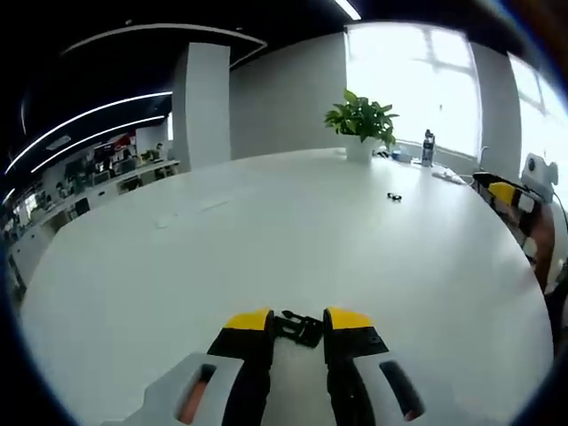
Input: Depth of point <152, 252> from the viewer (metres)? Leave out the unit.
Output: 0.20
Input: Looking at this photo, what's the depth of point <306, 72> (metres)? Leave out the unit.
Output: 2.26
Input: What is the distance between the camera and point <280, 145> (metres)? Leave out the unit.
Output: 3.05
